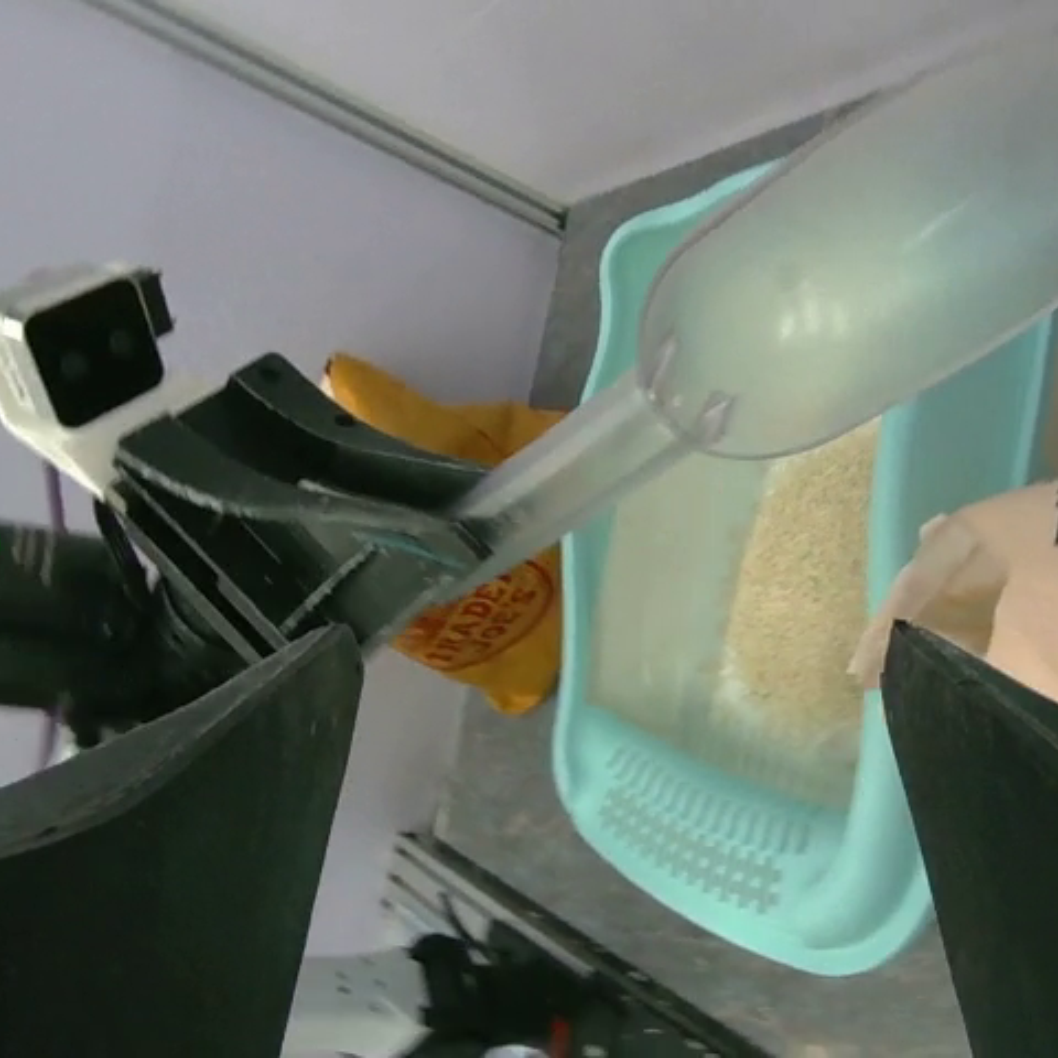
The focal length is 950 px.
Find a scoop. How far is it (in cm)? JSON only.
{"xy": [948, 210], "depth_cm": 18.1}
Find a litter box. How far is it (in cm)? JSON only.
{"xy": [787, 871], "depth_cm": 51.2}
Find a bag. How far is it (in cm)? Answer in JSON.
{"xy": [488, 638], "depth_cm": 79.0}
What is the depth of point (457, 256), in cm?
105.3
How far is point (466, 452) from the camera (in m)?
0.811
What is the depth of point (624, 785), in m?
0.629
